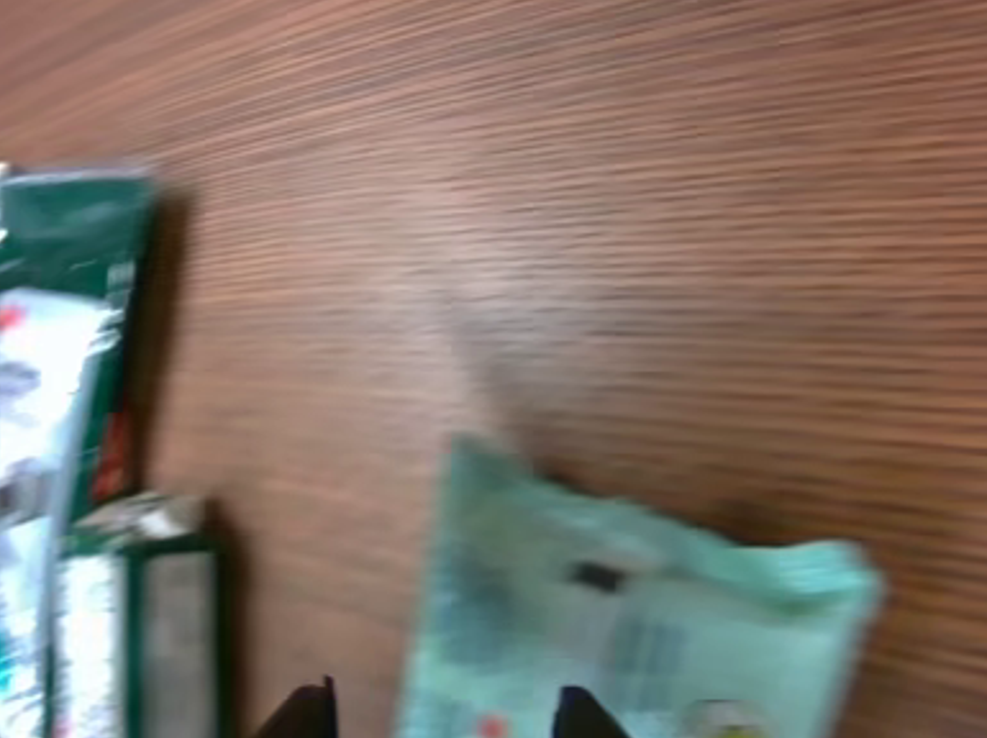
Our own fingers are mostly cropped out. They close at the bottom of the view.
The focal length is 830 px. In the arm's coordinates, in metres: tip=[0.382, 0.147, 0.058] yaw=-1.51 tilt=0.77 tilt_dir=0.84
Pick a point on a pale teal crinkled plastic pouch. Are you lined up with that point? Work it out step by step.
Pale teal crinkled plastic pouch: at (585, 593)
Going straight down, the gripper lands at: (597, 665)
Offset right in the picture ~ -0.002 m
Offset up in the picture ~ 0.010 m
Picture right, in the arm's axes = (cos(yaw), sin(yaw)) = (cos(-1.51), sin(-1.51)) = (0.061, -0.998)
Picture up, in the arm's axes = (-sin(yaw), cos(yaw)) = (0.998, 0.061)
Move = offset right * picture right + offset up * picture up = -0.002 * (0.061, -0.998) + 0.010 * (0.998, 0.061) = (0.010, 0.003) m
New position = tip + move = (0.382, 0.147) + (0.010, 0.003) = (0.392, 0.150) m
Distance to move = sqrt(0.010**2 + 0.003**2) = 0.010 m
Lined up (within 0.02 m)? 0.010 < 0.02, so yes
